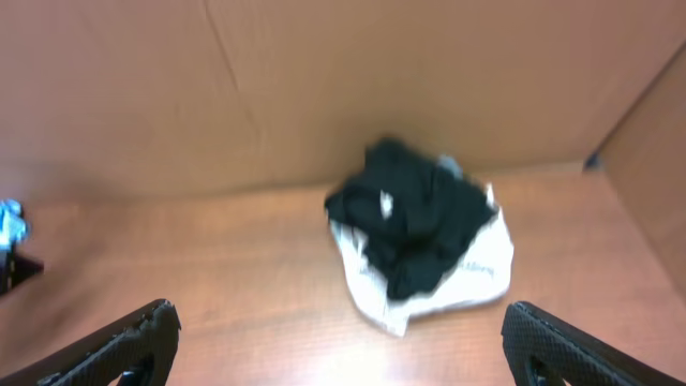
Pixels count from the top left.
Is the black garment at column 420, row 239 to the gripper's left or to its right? right
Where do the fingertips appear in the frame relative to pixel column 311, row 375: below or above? above
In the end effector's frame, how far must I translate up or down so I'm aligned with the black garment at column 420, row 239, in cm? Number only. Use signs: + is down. 19.9
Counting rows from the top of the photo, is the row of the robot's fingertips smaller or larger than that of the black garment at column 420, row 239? larger
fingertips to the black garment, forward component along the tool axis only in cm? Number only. 35.5
